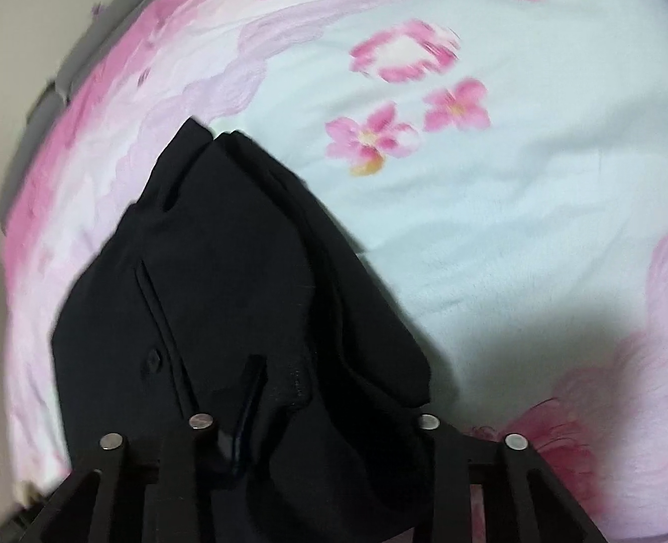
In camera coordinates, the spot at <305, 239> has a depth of 13.1 centimetres.
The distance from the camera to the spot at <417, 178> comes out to 12.9 centimetres.
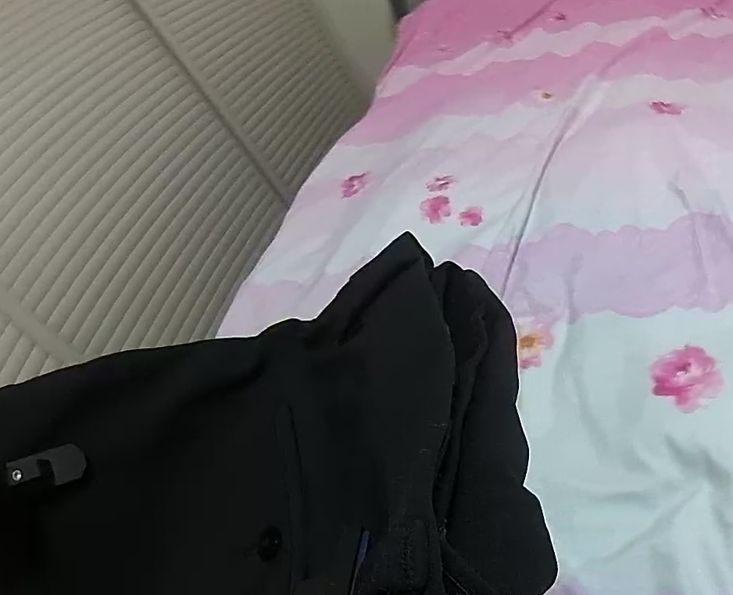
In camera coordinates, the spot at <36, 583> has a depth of 15.9 centimetres.
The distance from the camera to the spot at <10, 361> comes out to 81.2 centimetres.
